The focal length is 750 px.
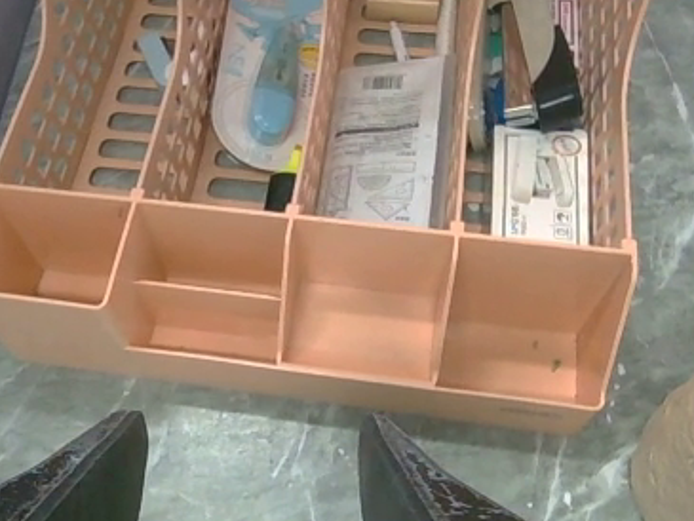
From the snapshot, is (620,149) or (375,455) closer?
(375,455)

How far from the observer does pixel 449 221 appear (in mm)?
399

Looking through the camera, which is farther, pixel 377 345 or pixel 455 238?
pixel 377 345

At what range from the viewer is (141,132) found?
505 millimetres

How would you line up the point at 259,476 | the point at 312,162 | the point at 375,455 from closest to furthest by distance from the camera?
the point at 375,455 → the point at 259,476 → the point at 312,162

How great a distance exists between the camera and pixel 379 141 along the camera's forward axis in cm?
47.8

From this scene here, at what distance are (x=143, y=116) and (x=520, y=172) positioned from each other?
0.251m

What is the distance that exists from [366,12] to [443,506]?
0.499 m

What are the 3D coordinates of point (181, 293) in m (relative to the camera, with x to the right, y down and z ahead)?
(-0.086, 0.017, 0.382)

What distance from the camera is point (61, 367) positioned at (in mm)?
417

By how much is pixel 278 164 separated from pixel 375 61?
0.114m

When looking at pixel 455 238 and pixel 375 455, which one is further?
pixel 455 238

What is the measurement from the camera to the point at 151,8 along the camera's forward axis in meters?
0.555

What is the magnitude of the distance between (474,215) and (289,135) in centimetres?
12.8

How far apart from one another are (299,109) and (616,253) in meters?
0.226

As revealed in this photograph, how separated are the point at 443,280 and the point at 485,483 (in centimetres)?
11.1

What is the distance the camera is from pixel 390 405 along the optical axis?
15.71 inches

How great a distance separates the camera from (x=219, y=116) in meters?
0.476

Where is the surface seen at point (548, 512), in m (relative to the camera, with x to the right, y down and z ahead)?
(0.104, 0.130, 0.383)

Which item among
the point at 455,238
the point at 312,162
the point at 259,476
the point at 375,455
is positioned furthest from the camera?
the point at 312,162

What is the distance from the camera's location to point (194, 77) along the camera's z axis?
1.509ft

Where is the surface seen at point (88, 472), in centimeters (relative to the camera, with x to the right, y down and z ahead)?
(-3.7, 3.0, 10.1)

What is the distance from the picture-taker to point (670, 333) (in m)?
0.437
